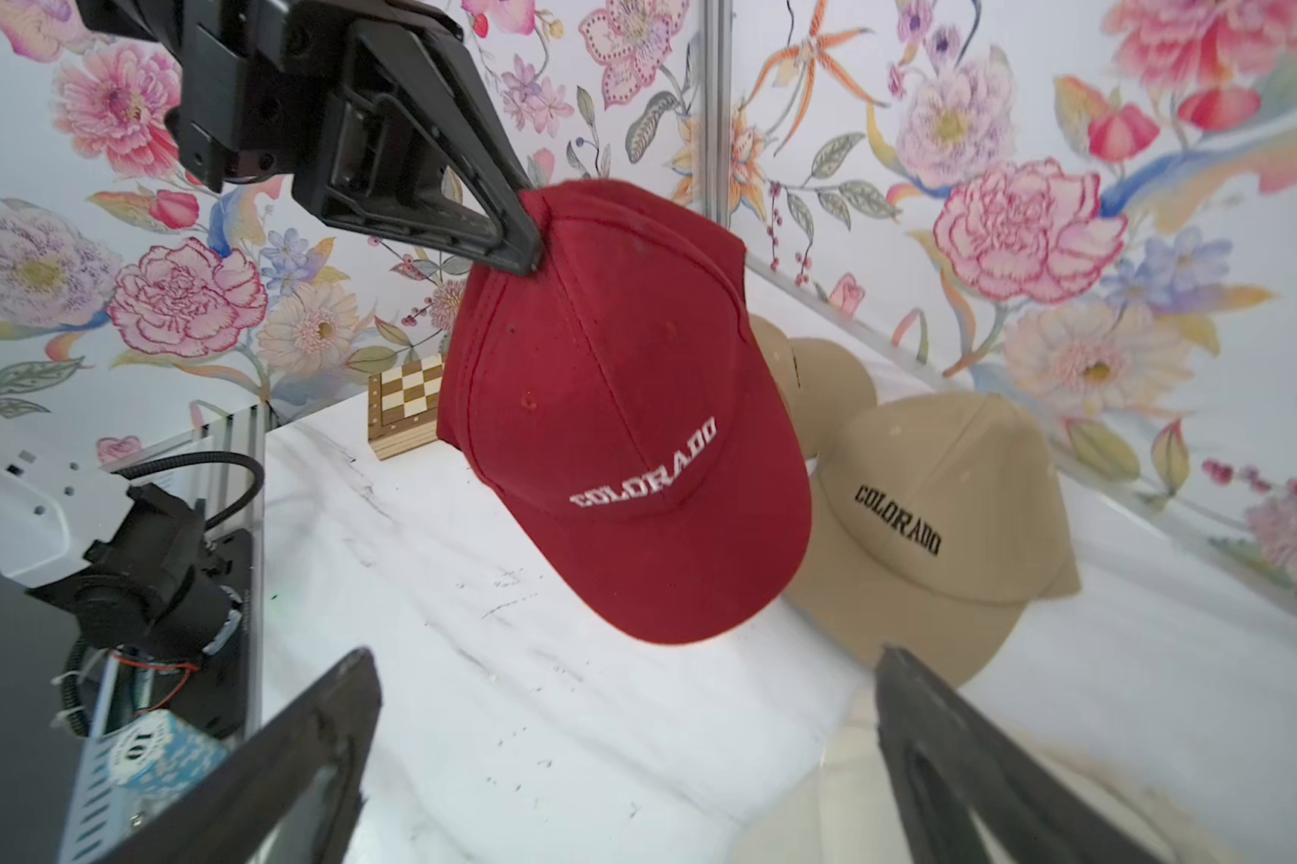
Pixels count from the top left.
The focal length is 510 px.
### Sliding the dark red cap near <614, 413> toward the tan cap near <940, 526>? Push it left or right, as the camera sees it?
Right.

### A sideways reach starts at the tan cap near <940, 526> and ends at the dark red cap near <614, 413>. Which image direction is that, right or left?
Left.

### If both were the same real size, which would look smaller in the photo: the tan cap near <940, 526> or the dark red cap near <614, 413>?
The tan cap.

